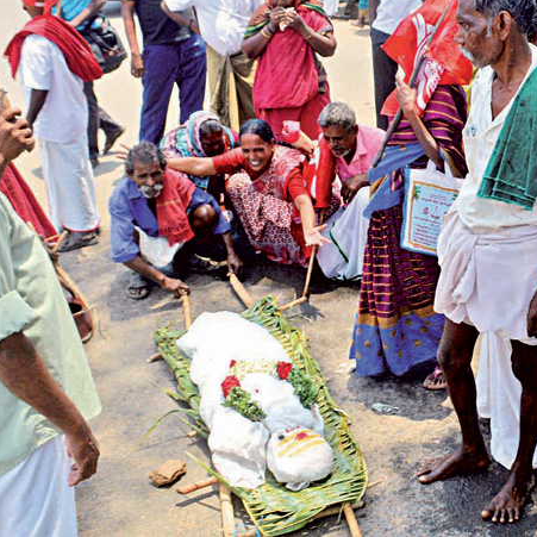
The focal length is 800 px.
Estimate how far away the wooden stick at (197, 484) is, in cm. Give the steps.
Edge pixels: (176, 492), (218, 479)
Actual size ≈ 17.9 cm
Apparent size = √((218 - 176)² + (492 - 479)²) = 44 px
Distance = focal length × actual size / apparent size = 800 × 17.9 / 44 = 325.5 cm
